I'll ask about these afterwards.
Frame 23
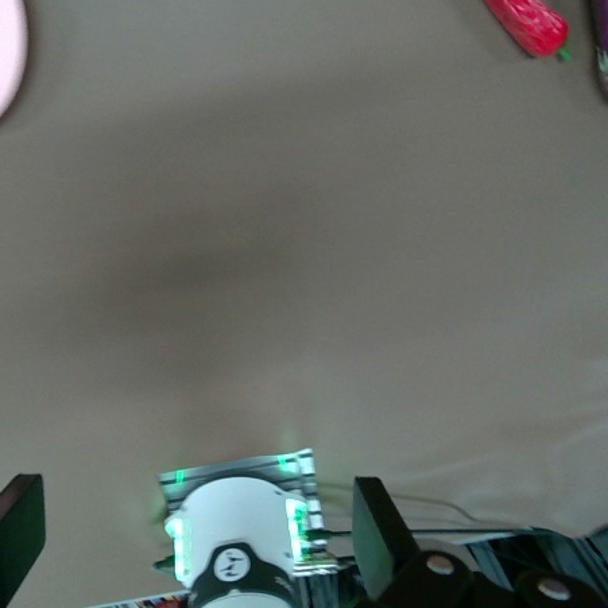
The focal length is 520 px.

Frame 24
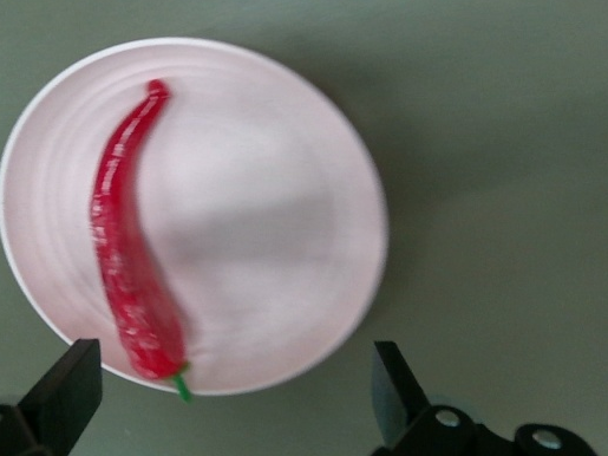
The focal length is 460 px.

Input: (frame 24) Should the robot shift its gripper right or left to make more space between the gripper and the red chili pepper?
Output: Right.
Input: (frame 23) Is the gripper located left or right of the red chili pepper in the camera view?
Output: Left.
